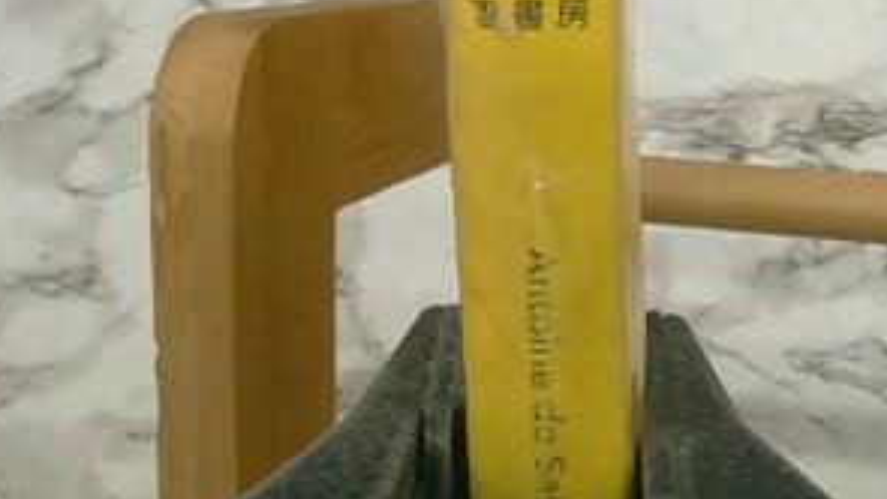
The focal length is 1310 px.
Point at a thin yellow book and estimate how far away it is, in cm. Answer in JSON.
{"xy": [539, 49], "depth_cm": 9.0}
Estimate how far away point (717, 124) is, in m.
0.450
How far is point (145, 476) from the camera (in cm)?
39.5
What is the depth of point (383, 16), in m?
0.186
